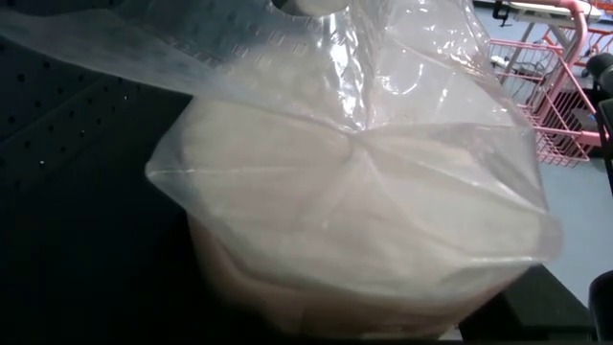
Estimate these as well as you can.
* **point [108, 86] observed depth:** 34.5 centimetres.
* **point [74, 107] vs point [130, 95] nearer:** Point [74, 107].
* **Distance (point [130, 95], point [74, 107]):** 7.1 centimetres.
